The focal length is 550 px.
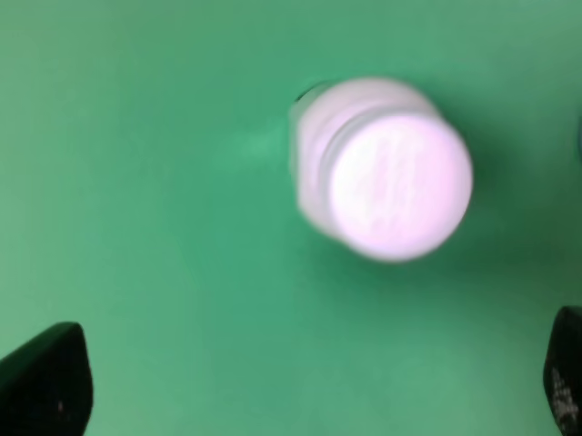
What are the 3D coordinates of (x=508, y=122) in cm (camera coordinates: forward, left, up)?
(27.9, -11.0, 4.6)

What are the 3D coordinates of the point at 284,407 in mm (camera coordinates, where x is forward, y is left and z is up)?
(302, 3, -105)

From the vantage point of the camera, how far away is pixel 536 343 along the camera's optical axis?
30.7 cm

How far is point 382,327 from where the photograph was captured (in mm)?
297

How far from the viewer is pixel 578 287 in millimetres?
302

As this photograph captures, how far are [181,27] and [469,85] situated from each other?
141 mm

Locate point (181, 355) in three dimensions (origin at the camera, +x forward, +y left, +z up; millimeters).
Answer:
(293, 57, -74)

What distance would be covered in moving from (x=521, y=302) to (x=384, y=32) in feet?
0.527

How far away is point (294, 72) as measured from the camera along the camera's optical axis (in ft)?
0.868

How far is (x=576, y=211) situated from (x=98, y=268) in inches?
9.79

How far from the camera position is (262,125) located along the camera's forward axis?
0.270 metres

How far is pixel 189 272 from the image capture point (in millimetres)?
284

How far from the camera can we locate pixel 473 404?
312 millimetres

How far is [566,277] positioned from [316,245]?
0.449 ft

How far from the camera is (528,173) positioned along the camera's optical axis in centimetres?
28.7

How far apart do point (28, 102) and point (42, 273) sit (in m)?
0.085

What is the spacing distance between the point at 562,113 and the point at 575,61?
0.026 meters

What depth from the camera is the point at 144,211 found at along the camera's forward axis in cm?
27.6
